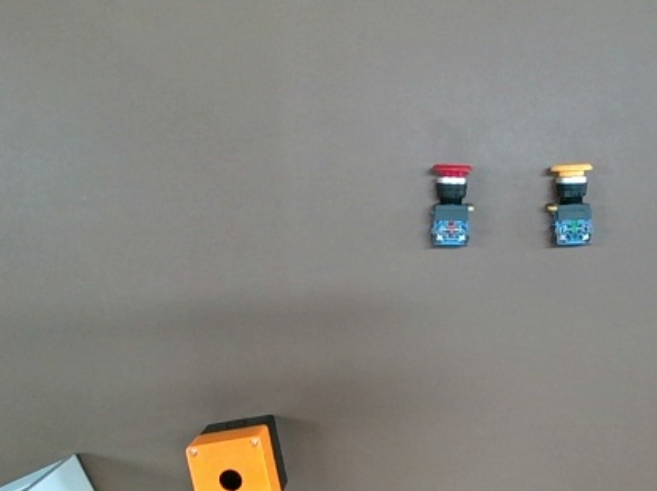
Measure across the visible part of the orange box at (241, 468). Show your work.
Physical size ≈ 8.5 cm
Endpoints: (191, 477), (282, 462)
Size in pixels = √((282 - 191)² + (477 - 462)²) = 92 px
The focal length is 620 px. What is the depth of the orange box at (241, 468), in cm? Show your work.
Distance = focal length · physical size / size in pixels = 620 · 8.5 / 92 = 57.3 cm
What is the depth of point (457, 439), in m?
0.639
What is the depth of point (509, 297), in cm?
62.1
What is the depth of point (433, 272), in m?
0.617
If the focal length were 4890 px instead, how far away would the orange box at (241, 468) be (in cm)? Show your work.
Distance = focal length · physical size / size in pixels = 4890 · 8.5 / 92 = 451.8 cm
